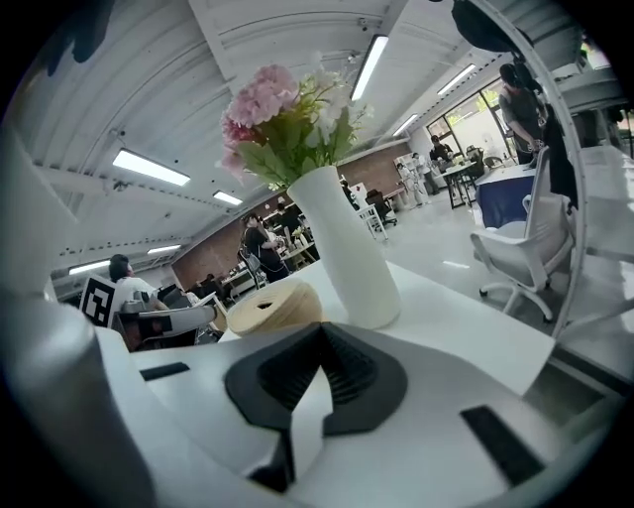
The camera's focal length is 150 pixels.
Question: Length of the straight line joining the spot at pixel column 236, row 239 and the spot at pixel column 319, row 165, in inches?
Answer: Estimated: 199.2in.

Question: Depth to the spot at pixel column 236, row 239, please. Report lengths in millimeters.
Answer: It's roughly 4435mm from the lens.

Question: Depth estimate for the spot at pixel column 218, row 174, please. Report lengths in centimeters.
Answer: Close to 263.6cm.

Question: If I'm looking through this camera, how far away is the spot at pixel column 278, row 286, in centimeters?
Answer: Depth: 33.7cm.

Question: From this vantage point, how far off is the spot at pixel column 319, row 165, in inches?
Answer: Roughly 7.0in.

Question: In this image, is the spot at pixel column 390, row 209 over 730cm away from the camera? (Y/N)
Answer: N

